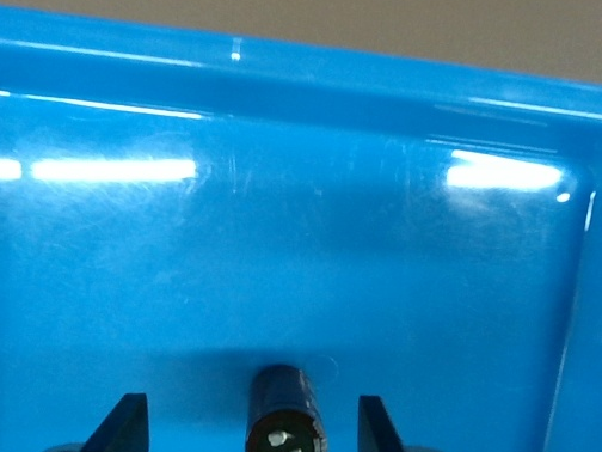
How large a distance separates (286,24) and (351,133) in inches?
2.07

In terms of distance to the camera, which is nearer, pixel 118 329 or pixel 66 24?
pixel 66 24

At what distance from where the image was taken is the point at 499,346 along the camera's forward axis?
0.710 feet

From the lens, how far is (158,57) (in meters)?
0.166

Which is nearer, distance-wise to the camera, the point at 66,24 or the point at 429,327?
the point at 66,24

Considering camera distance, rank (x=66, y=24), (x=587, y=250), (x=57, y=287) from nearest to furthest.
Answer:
(x=66, y=24) < (x=57, y=287) < (x=587, y=250)

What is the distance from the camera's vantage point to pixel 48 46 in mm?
163

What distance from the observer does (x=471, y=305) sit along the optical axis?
0.214 m

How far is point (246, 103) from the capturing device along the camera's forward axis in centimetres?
18.9

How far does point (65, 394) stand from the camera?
7.81 inches

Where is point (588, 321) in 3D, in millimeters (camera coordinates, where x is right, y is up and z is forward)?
(130, -43, 212)

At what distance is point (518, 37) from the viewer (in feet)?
0.680

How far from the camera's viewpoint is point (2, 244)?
192 millimetres

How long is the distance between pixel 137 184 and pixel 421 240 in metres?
0.126

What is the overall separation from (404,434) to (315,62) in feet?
0.555

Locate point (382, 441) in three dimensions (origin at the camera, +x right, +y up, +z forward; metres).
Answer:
(0.022, -0.059, 0.123)

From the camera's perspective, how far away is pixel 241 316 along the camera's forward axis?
204mm

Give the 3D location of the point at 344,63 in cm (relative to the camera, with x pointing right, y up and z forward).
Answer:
(1.6, 5.8, 17.2)

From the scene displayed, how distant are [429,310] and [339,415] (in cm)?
6.4

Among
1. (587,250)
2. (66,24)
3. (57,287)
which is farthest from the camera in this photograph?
(587,250)

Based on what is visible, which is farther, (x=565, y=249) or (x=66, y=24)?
(x=565, y=249)

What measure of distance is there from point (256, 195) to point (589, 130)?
0.136 metres

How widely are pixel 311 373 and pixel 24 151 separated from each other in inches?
6.19
